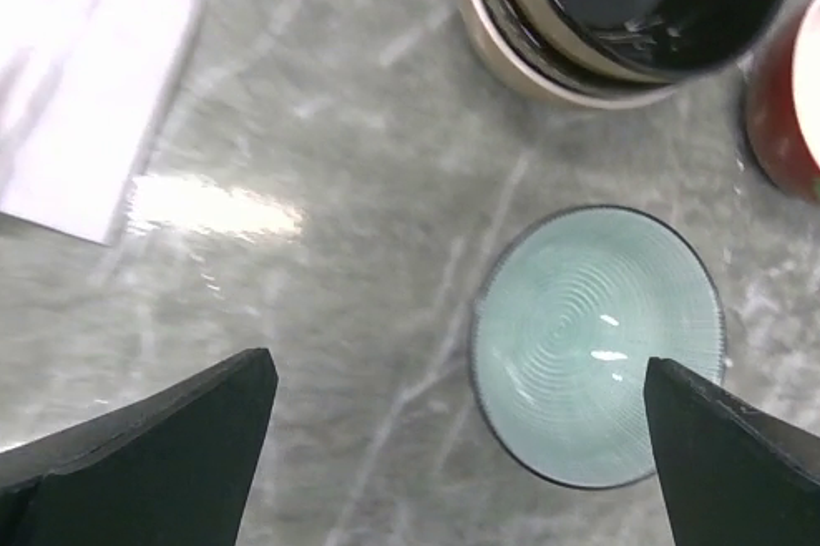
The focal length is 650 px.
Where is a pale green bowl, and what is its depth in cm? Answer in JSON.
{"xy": [598, 291], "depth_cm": 30.2}
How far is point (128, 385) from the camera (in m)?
0.26
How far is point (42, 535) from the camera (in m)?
0.07
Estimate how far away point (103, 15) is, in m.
0.24
